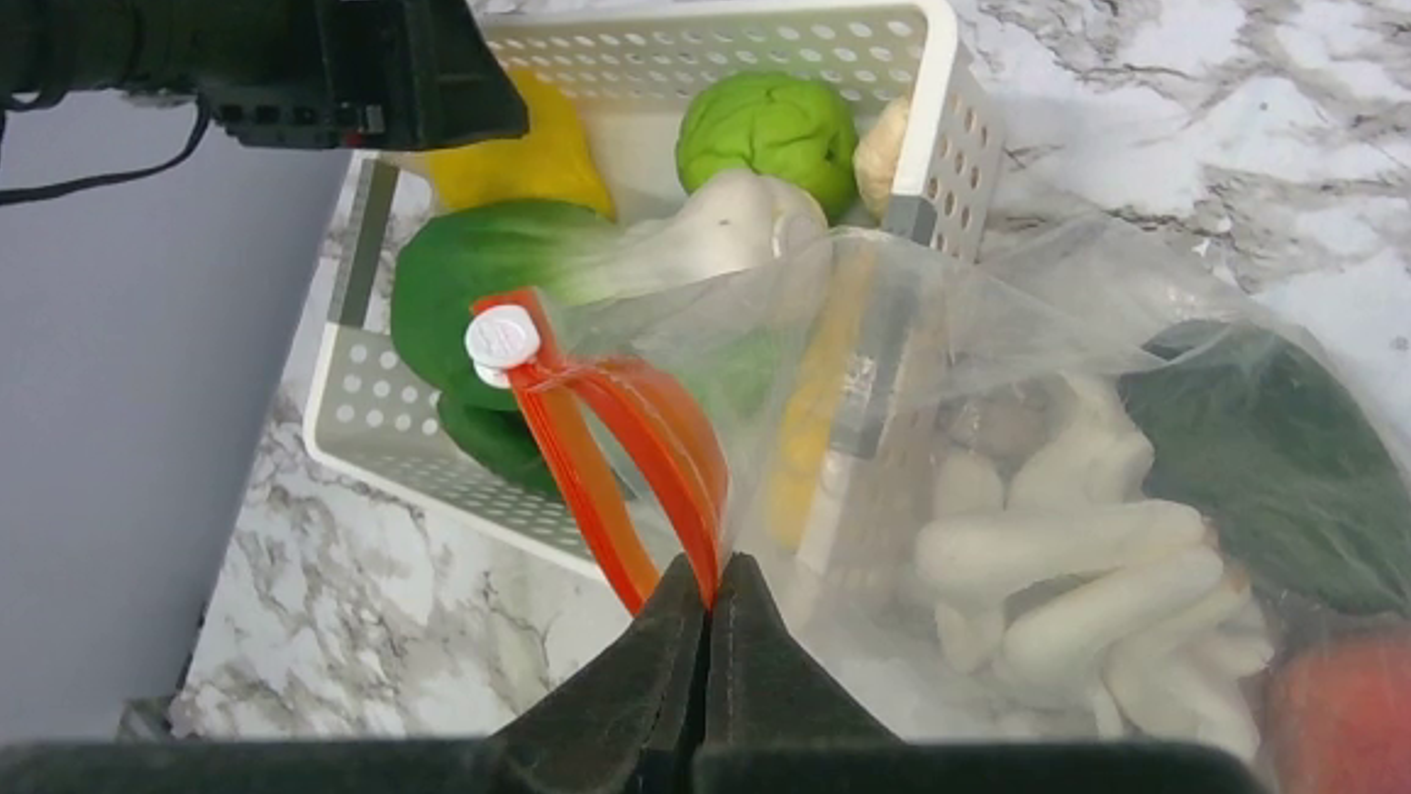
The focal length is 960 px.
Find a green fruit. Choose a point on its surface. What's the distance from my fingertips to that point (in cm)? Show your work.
Where the fingertips would meet: at (719, 574), depth ~ 14.9 cm
Green fruit: at (782, 125), depth ~ 34.8 cm
Ahead = object depth - fingertip depth = 34.8 - 14.9 = 19.9 cm
Right of the fingertips ~ 1.5 cm
Down from the fingertips ~ -13.6 cm
Total distance = sqrt(ahead**2 + right**2 + down**2) = sqrt(19.9**2 + 1.5**2 + (-13.6)**2) = 24.1 cm
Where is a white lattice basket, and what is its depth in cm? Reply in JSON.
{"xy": [631, 64], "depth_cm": 40.5}
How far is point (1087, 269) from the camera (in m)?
0.338
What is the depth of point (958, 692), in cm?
26.1
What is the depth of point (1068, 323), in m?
0.320
